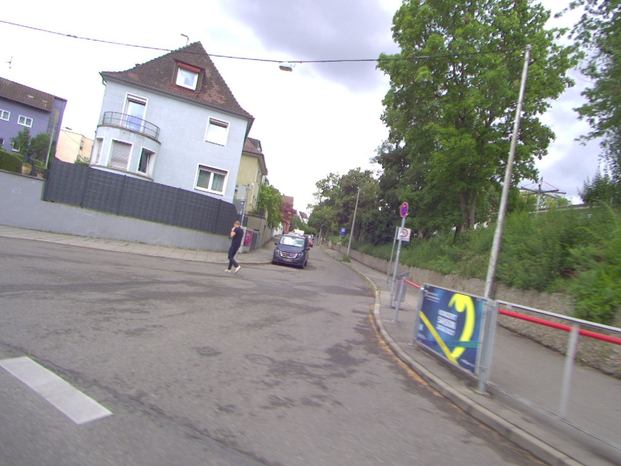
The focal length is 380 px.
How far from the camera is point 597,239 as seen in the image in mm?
9210

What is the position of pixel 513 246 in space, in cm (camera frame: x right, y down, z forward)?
(753, 48, 1374)

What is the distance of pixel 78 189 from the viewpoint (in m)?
18.1

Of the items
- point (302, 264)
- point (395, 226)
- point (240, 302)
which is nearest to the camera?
point (240, 302)

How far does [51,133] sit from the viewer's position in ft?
168

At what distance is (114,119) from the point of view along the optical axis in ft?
74.9

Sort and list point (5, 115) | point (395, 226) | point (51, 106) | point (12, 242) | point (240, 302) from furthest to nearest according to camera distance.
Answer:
point (51, 106) → point (5, 115) → point (395, 226) → point (12, 242) → point (240, 302)

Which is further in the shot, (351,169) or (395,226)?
(351,169)

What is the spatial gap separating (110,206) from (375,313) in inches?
559

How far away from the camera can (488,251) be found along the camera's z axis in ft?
47.4

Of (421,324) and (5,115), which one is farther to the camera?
(5,115)

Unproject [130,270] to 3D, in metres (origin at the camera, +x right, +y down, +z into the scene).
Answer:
(-4.71, 0.97, 10.36)

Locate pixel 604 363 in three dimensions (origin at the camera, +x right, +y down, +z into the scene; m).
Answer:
(5.22, 2.23, 6.45)

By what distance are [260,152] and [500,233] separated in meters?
27.7

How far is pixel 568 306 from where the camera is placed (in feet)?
26.3

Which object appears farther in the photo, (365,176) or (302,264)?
(365,176)

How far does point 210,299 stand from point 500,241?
11.3 meters

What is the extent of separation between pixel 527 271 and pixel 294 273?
1110 cm

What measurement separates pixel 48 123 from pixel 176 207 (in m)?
38.3

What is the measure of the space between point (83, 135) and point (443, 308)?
84796mm

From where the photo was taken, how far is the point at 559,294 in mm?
8421

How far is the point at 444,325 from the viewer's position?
5.82m

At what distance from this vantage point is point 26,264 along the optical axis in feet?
29.4
